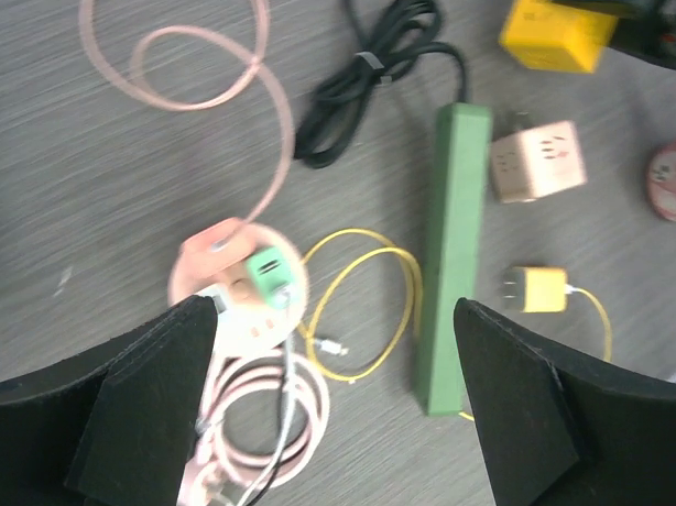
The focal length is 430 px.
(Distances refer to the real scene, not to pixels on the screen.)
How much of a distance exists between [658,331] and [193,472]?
1.579ft

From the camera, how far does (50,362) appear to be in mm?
319

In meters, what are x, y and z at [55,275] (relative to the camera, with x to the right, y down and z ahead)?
(-0.209, 0.017, 0.320)

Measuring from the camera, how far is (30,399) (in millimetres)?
64

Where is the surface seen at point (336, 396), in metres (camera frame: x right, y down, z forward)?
(-0.001, 0.124, 0.372)

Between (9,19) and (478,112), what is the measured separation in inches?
13.60

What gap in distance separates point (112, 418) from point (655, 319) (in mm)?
539

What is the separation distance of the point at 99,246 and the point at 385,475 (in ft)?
1.008

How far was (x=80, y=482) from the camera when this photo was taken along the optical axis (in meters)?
0.072

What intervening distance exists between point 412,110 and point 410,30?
0.215 feet

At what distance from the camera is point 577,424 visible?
7.3 centimetres

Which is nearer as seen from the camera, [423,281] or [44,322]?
[44,322]

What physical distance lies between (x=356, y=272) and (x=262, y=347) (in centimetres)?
10.4

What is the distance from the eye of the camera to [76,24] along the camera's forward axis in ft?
1.058

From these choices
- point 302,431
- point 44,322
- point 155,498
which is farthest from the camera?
point 302,431

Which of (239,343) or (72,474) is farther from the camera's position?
(239,343)

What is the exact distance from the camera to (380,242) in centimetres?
38.1

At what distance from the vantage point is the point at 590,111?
1.426 ft

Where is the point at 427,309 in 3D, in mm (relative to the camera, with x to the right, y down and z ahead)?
(73, 46, 353)

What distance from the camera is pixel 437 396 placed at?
34.2 centimetres

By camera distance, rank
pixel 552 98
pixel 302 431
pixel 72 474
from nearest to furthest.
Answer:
pixel 72 474 → pixel 302 431 → pixel 552 98

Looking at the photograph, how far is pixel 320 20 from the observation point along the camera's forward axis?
36.7 cm

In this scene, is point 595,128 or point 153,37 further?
point 595,128
